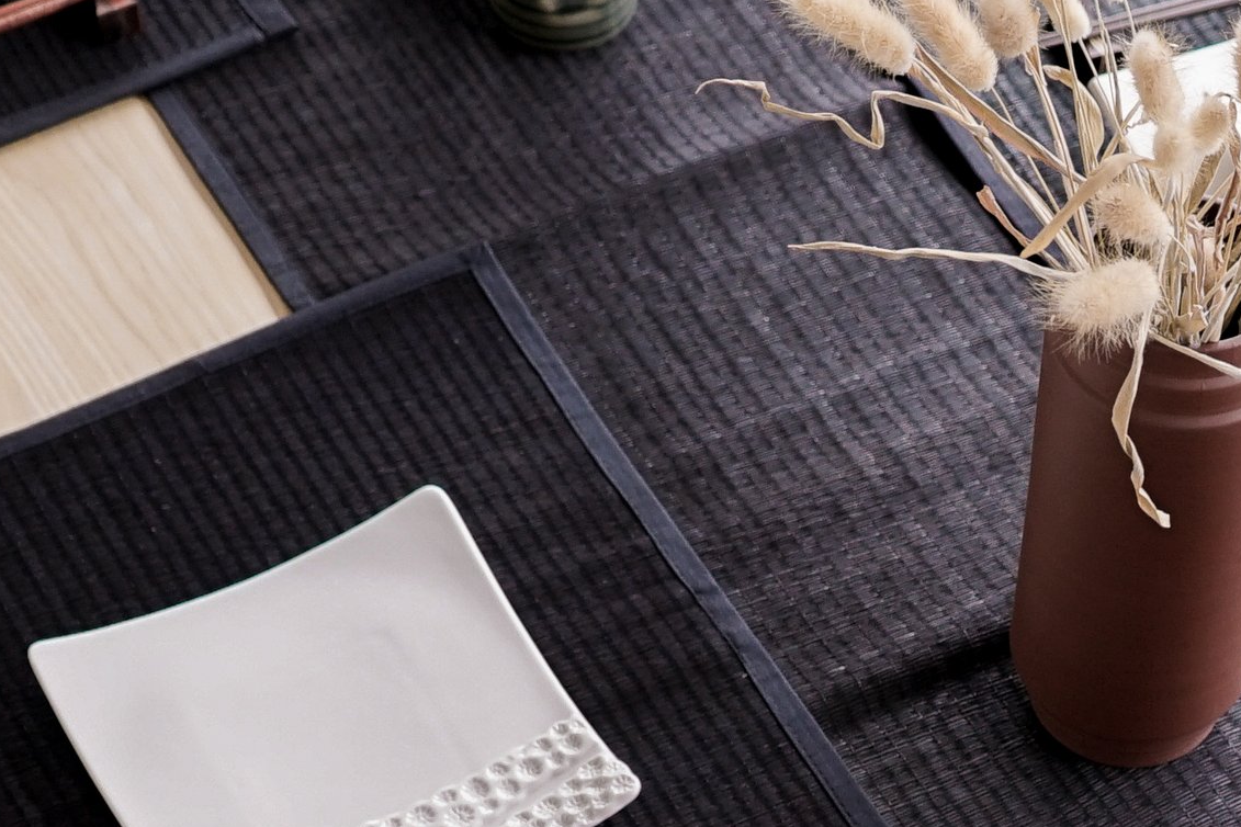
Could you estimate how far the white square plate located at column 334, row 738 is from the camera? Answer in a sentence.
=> Along the camera's viewing axis, the white square plate located at column 334, row 738 is 1.875 m out.
